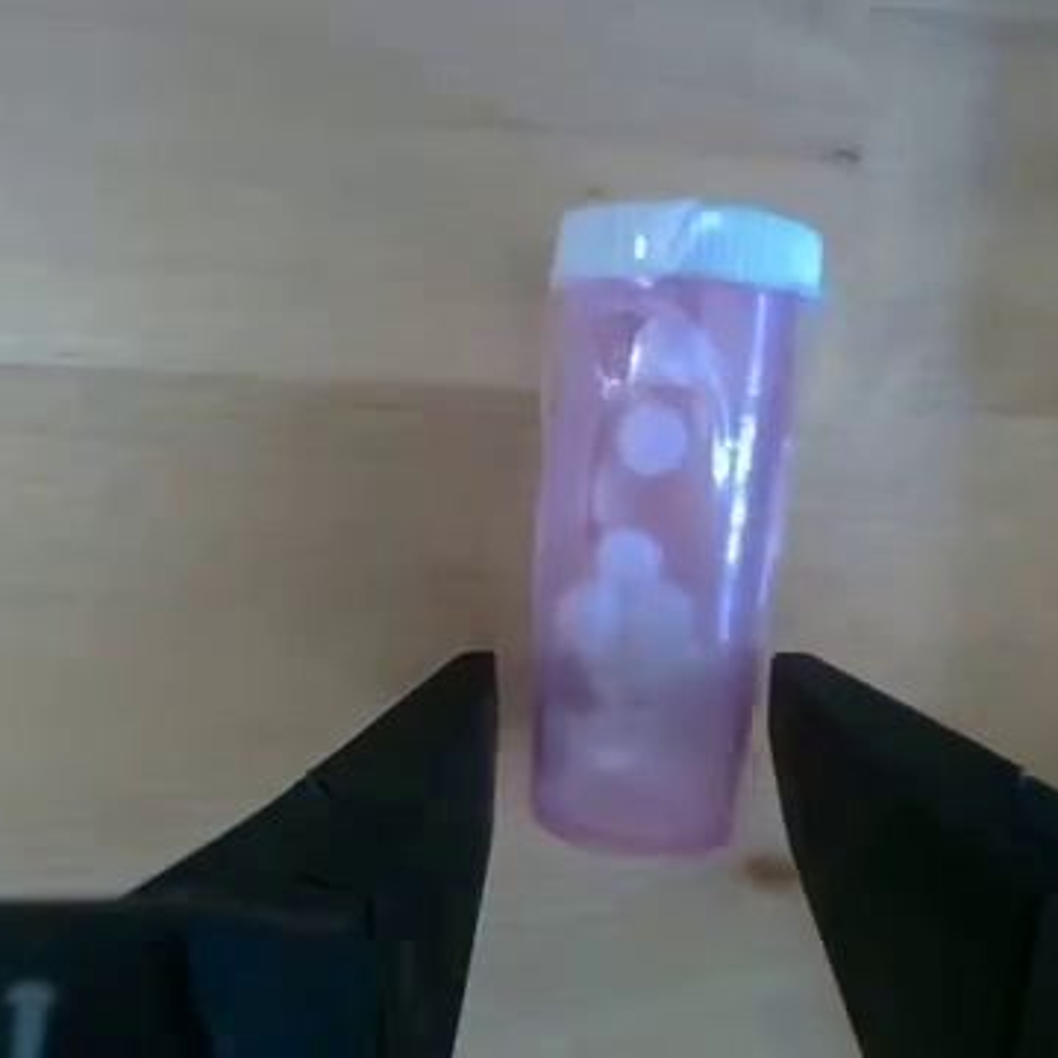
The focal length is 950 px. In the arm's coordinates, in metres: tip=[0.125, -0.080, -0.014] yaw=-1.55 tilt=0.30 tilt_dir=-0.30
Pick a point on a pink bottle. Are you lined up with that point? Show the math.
Pink bottle: at (686, 277)
Where the gripper would land: (656, 681)
Gap right in the picture ≈ -0.001 m
Gap up in the picture ≈ 0.042 m
Picture right, in the arm's axes = (cos(yaw), sin(yaw)) = (cos(-1.55), sin(-1.55)) = (0.021, -1.000)
Picture up, in the arm's axes = (-sin(yaw), cos(yaw)) = (1.000, 0.021)
Move = gap right * picture right + gap up * picture up = -0.001 * (0.021, -1.000) + 0.042 * (1.000, 0.021) = (0.042, 0.002) m
Goal = tip + move = (0.125, -0.080) + (0.042, 0.002) = (0.167, -0.078) m
Length of the move = sqrt(0.042^2 + 0.002^2) = 0.042 m
Lined up (within 0.02 m)? 0.042 >= 0.02, so no
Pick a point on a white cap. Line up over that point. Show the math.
White cap: at (627, 239)
Where the gripper would land: (656, 681)
Gap right in the picture ≈ -0.007 m
Gap up in the picture ≈ 0.046 m
Picture right, in the arm's axes = (cos(yaw), sin(yaw)) = (cos(-1.55), sin(-1.55)) = (0.021, -1.000)
Picture up, in the arm's axes = (-sin(yaw), cos(yaw)) = (1.000, 0.021)
Move = gap right * picture right + gap up * picture up = -0.007 * (0.021, -1.000) + 0.046 * (1.000, 0.021) = (0.046, 0.008) m
Goal = tip + move = (0.125, -0.080) + (0.046, 0.008) = (0.171, -0.072) m
Length of the move = sqrt(0.046^2 + 0.008^2) = 0.047 m
Already lined up (within 0.02 m)? 0.047 >= 0.02, so no
